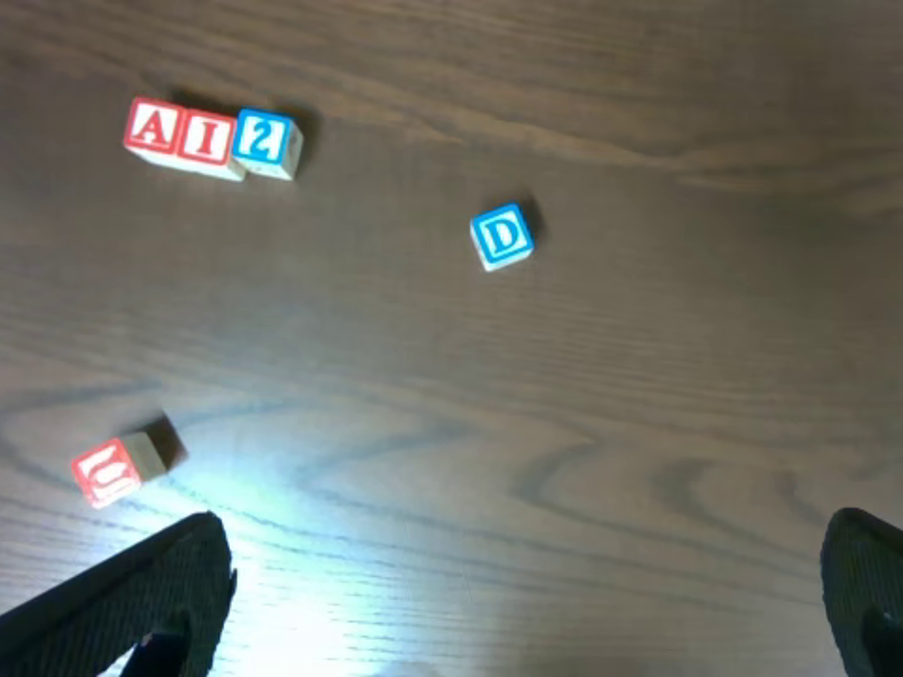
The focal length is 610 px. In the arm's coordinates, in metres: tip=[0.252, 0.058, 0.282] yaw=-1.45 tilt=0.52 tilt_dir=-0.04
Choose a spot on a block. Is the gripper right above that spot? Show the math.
Block: at (269, 140)
Going straight down, the gripper lands at: (479, 428)
Offset right in the picture ≈ -0.124 m
Offset up in the picture ≈ 0.169 m
Picture right, in the arm's axes = (cos(yaw), sin(yaw)) = (cos(-1.45), sin(-1.45)) = (0.121, -0.993)
Picture up, in the arm's axes = (-sin(yaw), cos(yaw)) = (0.993, 0.121)
Move = offset right * picture right + offset up * picture up = -0.124 * (0.121, -0.993) + 0.169 * (0.993, 0.121) = (0.153, 0.144) m
Target = tip + move = (0.252, 0.058) + (0.153, 0.144) = (0.405, 0.202) m
Distance to move = sqrt(0.153^2 + 0.144^2) = 0.210 m
Lined up (within 0.02 m)? 0.210 >= 0.02, so no
